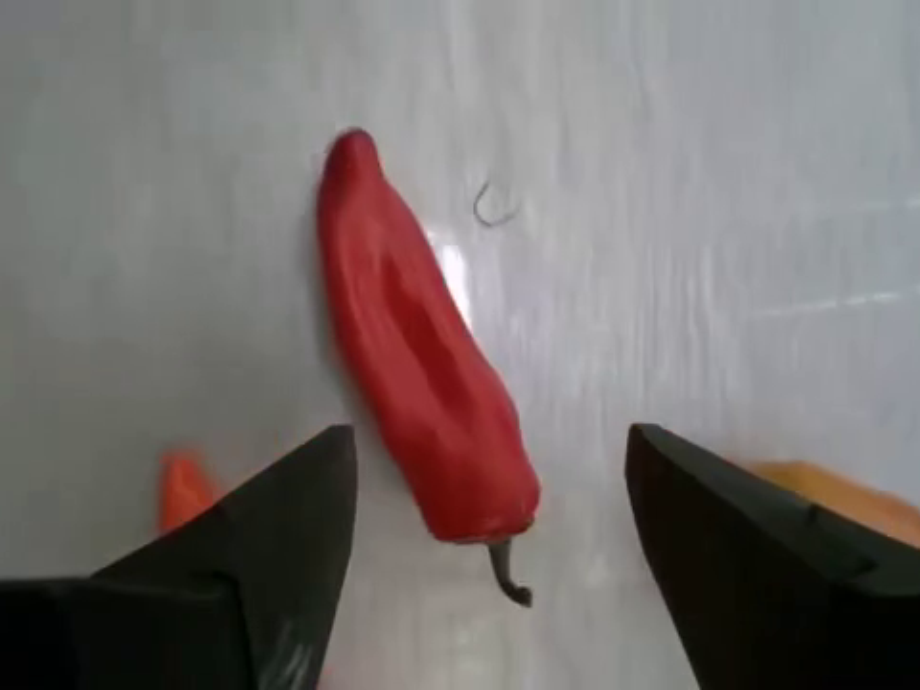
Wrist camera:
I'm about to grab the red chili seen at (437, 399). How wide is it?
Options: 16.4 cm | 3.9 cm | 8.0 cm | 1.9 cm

3.9 cm

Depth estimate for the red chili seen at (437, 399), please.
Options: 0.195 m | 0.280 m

0.195 m

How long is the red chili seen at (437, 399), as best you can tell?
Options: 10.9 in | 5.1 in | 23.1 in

5.1 in

